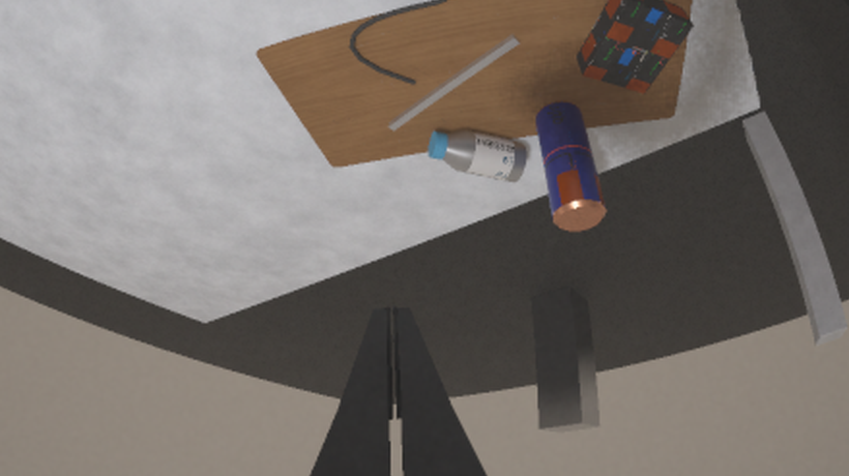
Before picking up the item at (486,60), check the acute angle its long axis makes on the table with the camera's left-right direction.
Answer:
around 45°
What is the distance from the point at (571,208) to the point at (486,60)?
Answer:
around 15.9 centimeters
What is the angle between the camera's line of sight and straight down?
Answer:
around 61°
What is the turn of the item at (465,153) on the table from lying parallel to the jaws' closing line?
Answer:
around 15°
